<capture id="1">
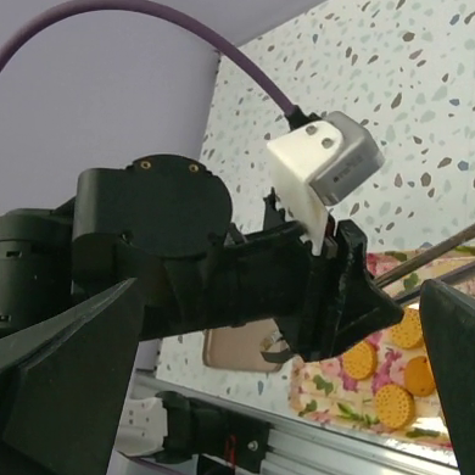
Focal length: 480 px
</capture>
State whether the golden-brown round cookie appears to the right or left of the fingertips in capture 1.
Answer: Right.
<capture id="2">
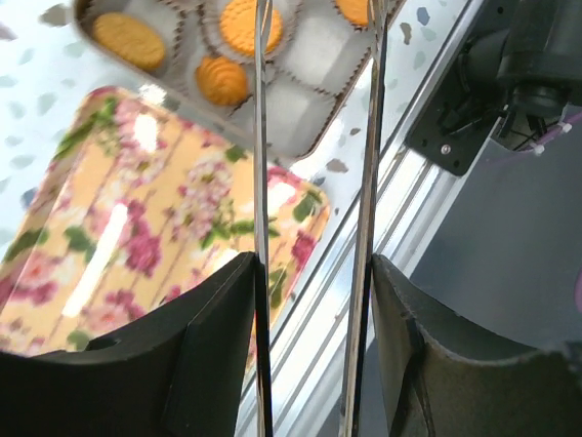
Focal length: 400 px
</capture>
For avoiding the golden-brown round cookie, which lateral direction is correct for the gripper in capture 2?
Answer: Right.
